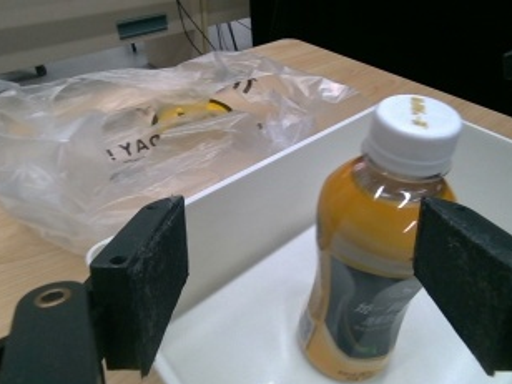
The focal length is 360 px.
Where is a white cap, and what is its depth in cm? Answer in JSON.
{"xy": [411, 142], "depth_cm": 12.8}
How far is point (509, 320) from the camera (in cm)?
6.9
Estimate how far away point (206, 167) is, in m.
0.232
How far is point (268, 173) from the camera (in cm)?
25.4
